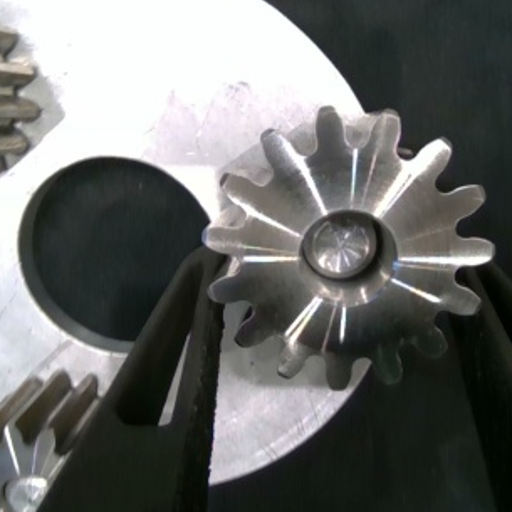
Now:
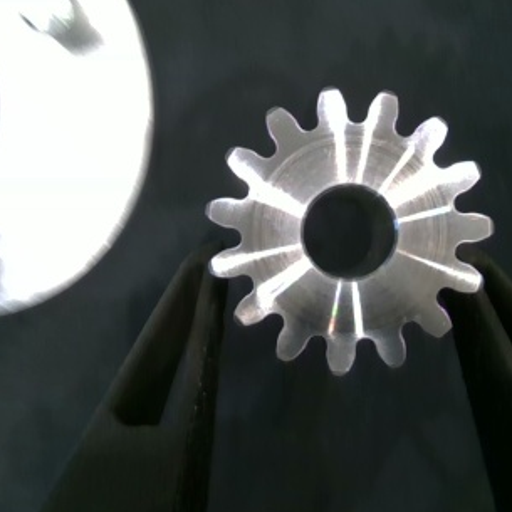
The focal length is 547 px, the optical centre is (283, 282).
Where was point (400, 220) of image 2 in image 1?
moved
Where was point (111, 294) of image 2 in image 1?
[280, 483]
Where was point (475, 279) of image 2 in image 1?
moved
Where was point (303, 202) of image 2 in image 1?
moved
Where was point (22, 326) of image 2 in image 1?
hidden
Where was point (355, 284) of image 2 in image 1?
moved
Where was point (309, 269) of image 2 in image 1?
moved
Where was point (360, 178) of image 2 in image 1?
moved
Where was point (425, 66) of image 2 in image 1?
out of view
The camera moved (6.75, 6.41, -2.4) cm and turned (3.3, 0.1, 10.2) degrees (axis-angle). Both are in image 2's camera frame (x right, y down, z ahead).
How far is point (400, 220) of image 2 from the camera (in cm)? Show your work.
Same point in image 1: it moved, so can't triangulate
Depth: about 9.4 cm
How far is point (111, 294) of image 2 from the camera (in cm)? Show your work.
Same point in image 1: (280, 483)
Lens distortion: small
Corrected for the turn = (280, 483) rotated by (-3.3, -0.1, -10.2) degrees = (318, 517)
Disparity in y = 517 - 294 = 223 px
Pixels from centre = 517 - 282 = 235 px
Depth = (focal length * move down - pixels from centre * move ahead) / disparity = (547 * 6.41 - 235 * (-2.4)) / 223 = (3506.27 - (-564)) / 223 = 4070.27 / 223 = 18.3 cm
